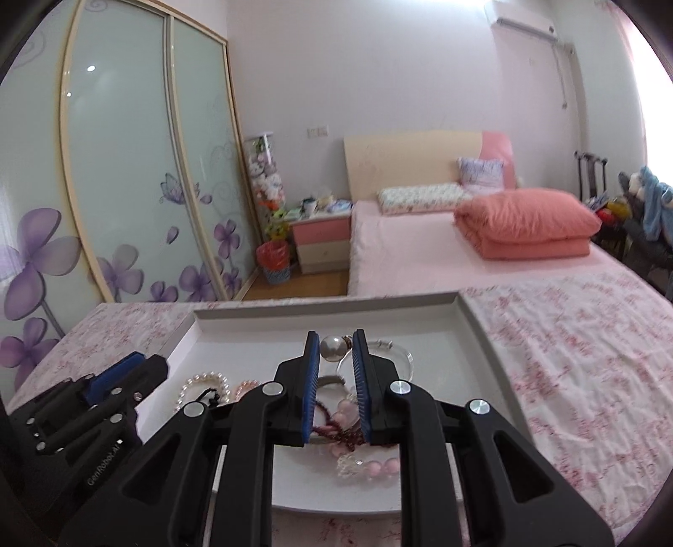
The large grey pearl at x=332, y=348 and the surface at x=516, y=113 differ in depth, and the closer of them is the large grey pearl at x=332, y=348.
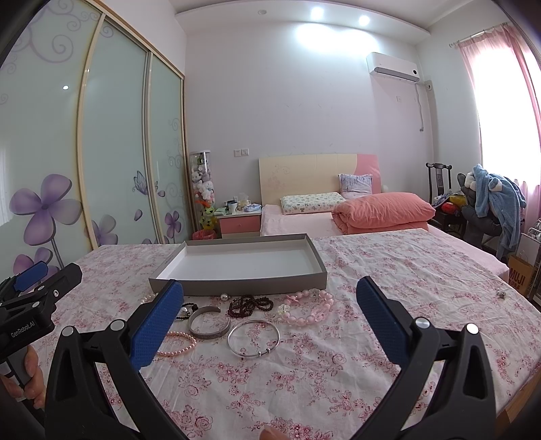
The bed at x=304, y=220 and the silver cuff at x=209, y=327 differ in depth, and the closer of them is the silver cuff.
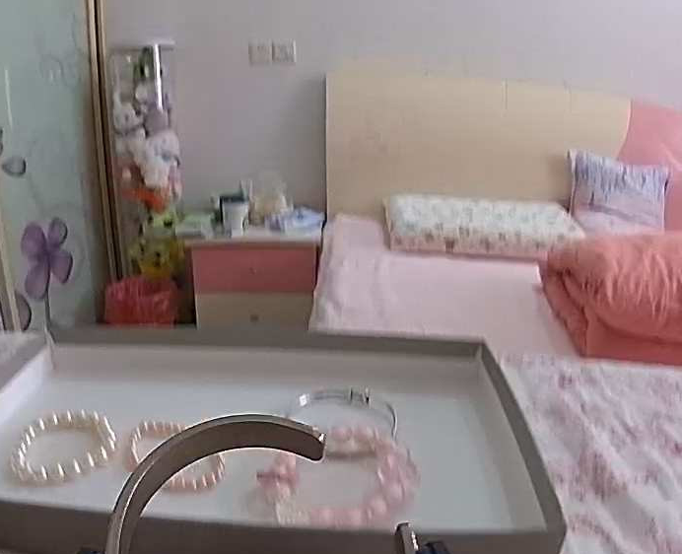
The surface at x=646, y=495 and the surface at x=315, y=15 differ in depth, and the closer of them is the surface at x=646, y=495.
